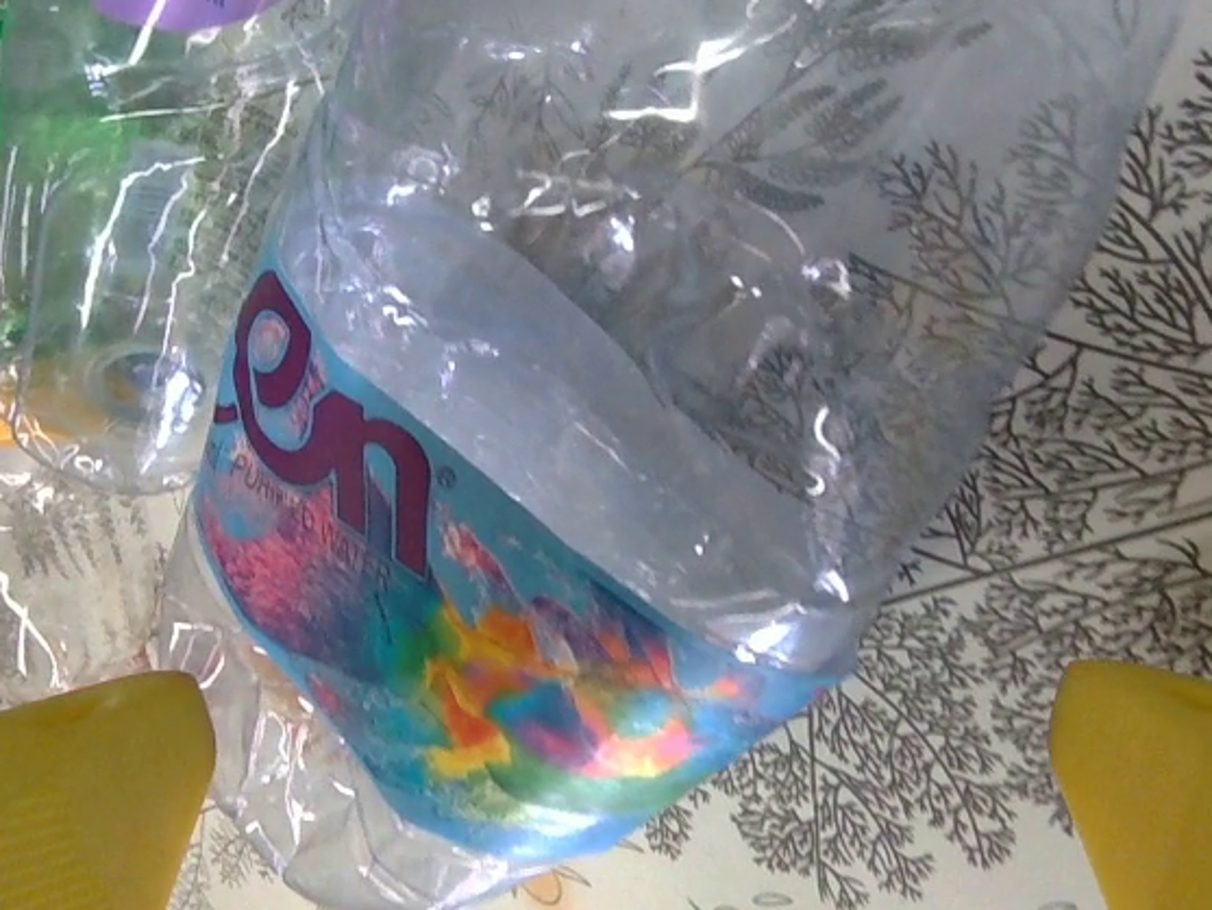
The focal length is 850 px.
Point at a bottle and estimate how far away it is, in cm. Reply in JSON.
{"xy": [699, 190], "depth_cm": 12.0}
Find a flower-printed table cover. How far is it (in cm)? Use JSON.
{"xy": [1130, 517], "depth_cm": 9.8}
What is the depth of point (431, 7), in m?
0.139
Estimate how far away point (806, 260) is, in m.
0.113
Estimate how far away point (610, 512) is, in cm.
8.2
